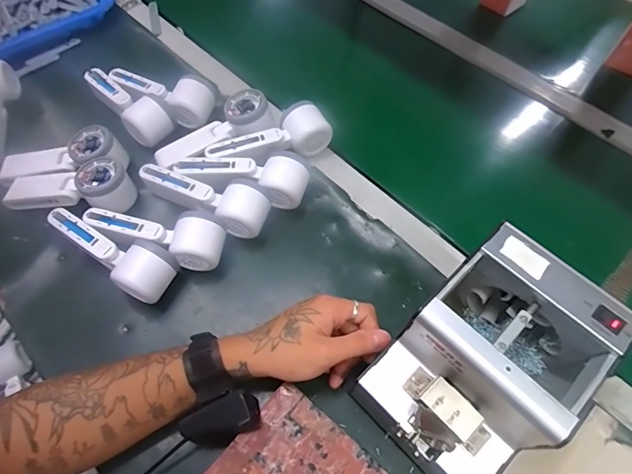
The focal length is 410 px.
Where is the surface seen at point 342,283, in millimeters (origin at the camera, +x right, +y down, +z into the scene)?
(31, 55, 494)

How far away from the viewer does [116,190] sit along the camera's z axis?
47.7 centimetres

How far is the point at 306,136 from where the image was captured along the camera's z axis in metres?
0.534

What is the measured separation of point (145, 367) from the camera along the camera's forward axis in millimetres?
370

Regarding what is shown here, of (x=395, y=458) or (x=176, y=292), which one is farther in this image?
(x=176, y=292)

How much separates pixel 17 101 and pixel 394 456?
693 millimetres

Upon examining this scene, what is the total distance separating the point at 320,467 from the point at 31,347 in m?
0.349

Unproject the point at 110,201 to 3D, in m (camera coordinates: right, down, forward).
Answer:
(-0.249, -0.043, 0.481)

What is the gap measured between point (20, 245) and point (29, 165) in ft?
0.351

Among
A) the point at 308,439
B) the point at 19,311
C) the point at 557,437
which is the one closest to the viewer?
the point at 557,437

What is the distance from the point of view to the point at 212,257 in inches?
18.08

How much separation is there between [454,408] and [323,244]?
24.2 cm

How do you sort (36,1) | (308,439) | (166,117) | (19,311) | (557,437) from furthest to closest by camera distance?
(36,1) > (166,117) > (19,311) > (308,439) > (557,437)

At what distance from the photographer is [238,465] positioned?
35.7 cm

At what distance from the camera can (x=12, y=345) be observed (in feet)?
2.063

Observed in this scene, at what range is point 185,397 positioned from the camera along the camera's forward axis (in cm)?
37.3

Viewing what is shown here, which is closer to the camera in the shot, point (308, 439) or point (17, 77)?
point (308, 439)

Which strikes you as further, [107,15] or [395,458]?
[107,15]

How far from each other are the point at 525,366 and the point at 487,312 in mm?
59

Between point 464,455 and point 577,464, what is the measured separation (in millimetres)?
104

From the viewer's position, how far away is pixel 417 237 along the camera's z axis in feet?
1.674

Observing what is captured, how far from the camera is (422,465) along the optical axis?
1.297 ft

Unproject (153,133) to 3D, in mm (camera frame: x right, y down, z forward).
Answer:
(-227, -145, 560)
